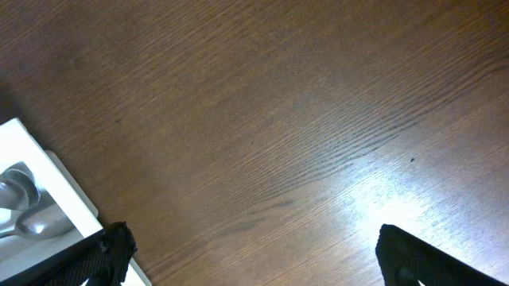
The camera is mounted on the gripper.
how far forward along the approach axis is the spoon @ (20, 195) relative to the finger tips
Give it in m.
0.124 m
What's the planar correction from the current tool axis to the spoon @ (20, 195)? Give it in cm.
21.9 cm to the left, 7.4 cm down
